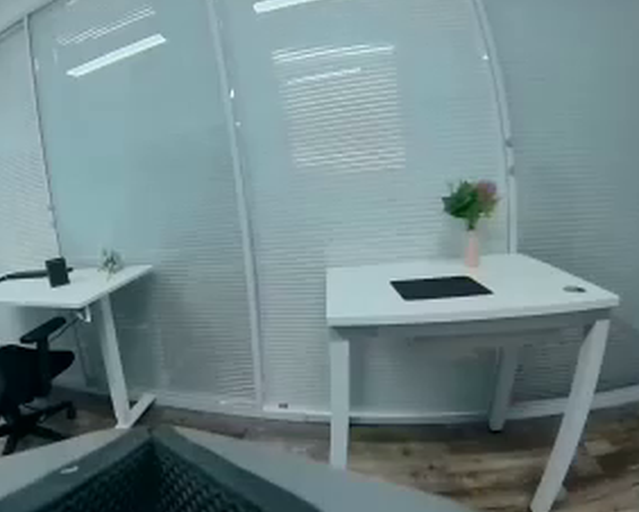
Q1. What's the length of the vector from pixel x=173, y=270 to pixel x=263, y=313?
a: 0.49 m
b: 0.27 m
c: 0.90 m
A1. a

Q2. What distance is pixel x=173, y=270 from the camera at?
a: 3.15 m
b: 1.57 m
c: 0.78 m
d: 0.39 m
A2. b

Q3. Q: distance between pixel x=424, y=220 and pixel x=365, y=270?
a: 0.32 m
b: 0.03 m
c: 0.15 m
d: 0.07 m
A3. a

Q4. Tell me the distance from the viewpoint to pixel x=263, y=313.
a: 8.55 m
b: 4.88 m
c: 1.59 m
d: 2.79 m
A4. c

